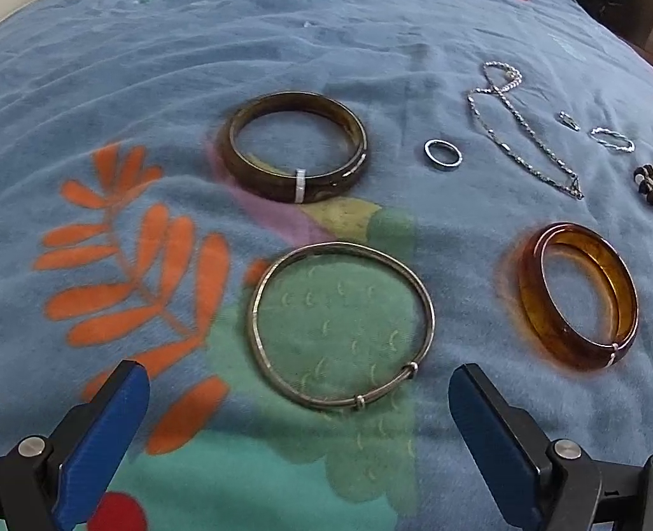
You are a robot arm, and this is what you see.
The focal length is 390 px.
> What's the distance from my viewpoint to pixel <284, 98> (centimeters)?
It's 20.2 cm away.
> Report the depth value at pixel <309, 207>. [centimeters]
17.0 cm.
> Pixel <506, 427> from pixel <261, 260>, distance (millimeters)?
Best guess: 109 mm.
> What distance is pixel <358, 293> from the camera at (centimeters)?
Close to 15.0 cm.
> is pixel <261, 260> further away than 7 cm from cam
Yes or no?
Yes.
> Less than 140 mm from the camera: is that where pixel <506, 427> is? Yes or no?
Yes.
